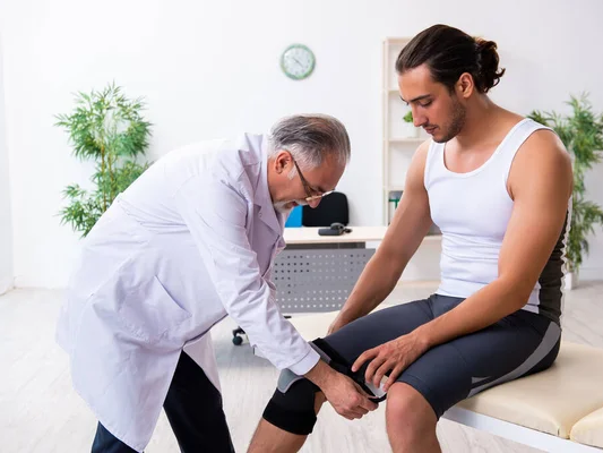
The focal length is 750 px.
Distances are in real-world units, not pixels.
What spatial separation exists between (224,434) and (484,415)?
0.71 meters

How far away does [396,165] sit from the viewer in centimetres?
568

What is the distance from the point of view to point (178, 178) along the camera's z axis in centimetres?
154

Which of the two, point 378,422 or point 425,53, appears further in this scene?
point 378,422

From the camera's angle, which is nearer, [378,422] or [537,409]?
[537,409]

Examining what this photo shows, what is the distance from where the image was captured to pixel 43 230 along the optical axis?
5622mm

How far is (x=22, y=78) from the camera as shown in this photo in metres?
5.51

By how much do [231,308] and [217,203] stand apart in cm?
21

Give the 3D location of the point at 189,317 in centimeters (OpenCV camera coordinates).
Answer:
(-24, 20, 163)

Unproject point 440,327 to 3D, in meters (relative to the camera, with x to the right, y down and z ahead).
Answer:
(0.28, 0.21, 1.53)

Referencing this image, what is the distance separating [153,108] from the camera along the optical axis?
5.55 m

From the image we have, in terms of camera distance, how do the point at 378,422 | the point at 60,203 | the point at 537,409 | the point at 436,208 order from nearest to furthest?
the point at 537,409
the point at 436,208
the point at 378,422
the point at 60,203

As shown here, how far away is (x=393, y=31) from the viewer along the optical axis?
18.3 ft

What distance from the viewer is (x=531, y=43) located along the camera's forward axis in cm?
560

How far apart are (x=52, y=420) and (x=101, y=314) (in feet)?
4.62

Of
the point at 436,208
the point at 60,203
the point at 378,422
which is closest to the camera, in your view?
the point at 436,208

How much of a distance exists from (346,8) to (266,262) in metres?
4.23

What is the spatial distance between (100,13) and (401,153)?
246 centimetres

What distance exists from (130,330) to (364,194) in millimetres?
4206

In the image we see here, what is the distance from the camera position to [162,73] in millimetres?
5523

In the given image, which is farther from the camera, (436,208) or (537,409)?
(436,208)

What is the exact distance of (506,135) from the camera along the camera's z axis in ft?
5.35

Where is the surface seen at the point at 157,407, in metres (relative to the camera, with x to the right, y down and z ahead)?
(-0.32, 0.40, 1.66)
